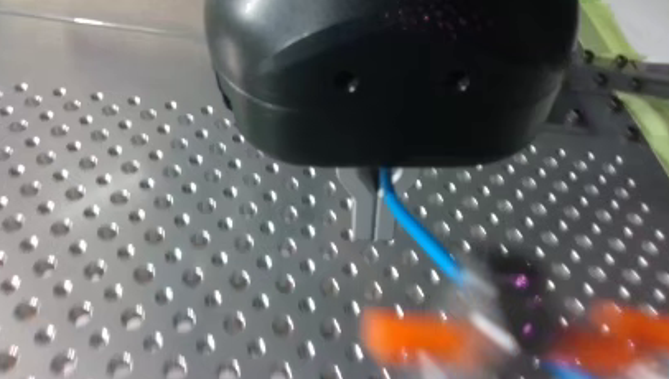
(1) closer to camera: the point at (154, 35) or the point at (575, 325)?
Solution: the point at (575, 325)
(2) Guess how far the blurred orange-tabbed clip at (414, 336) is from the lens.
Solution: 21.6 cm
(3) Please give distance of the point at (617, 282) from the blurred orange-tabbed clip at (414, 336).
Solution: 11.8 cm
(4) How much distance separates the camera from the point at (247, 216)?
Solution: 24.5 cm
